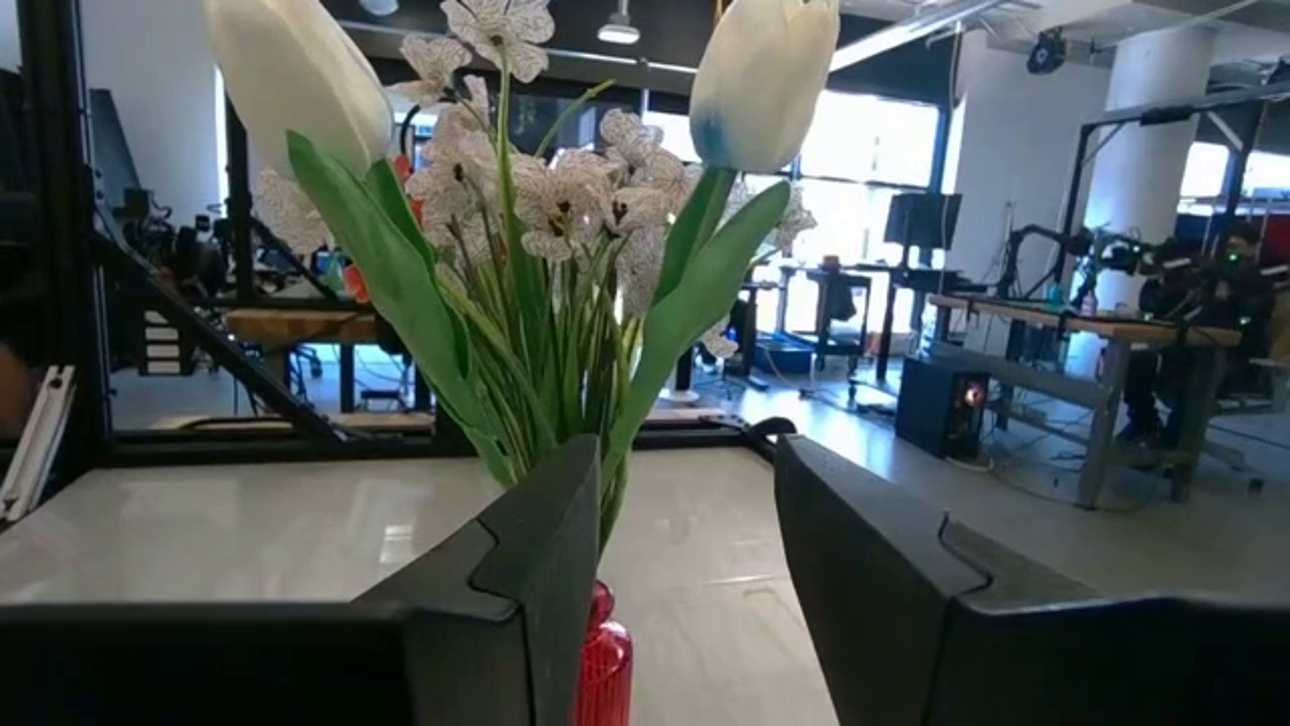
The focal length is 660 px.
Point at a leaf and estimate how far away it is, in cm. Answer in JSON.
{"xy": [692, 309], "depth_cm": 19.1}
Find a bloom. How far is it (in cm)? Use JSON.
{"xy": [303, 83], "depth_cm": 14.4}
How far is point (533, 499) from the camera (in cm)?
7.9
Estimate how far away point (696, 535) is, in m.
0.607
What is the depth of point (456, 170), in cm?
19.3
